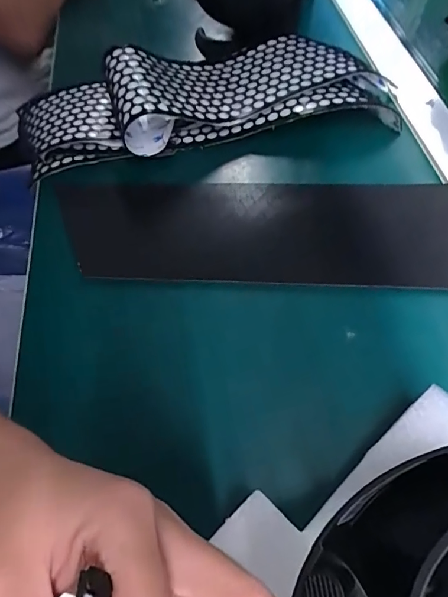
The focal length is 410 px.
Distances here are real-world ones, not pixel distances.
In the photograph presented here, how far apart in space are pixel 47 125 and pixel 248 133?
194 millimetres

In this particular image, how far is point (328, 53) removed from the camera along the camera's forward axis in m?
0.40

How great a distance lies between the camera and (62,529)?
127 mm

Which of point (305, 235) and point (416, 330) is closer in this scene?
point (416, 330)

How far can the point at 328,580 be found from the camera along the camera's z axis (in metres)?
0.12

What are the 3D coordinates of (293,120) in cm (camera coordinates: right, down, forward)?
(6.3, -16.2, 37.1)

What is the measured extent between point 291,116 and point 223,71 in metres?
0.09

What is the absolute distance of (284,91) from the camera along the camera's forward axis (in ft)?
1.24

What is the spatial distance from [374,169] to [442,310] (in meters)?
0.16

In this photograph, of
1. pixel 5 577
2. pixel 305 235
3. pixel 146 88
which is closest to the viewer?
pixel 5 577

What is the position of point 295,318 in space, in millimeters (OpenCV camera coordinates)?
(53, 15, 305)

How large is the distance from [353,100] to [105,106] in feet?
0.77

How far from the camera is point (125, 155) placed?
390 mm

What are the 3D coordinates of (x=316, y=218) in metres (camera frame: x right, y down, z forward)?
(0.086, -0.074, 0.379)

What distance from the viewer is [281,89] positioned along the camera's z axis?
1.237 feet

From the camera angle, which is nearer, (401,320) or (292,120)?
(401,320)

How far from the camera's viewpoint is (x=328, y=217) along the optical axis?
373 mm

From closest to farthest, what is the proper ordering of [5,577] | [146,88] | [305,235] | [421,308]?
[5,577] < [421,308] < [146,88] < [305,235]

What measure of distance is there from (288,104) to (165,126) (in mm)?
115

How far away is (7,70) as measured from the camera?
68.7 centimetres

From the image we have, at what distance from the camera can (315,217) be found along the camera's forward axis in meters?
0.38

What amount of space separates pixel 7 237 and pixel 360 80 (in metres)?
0.64
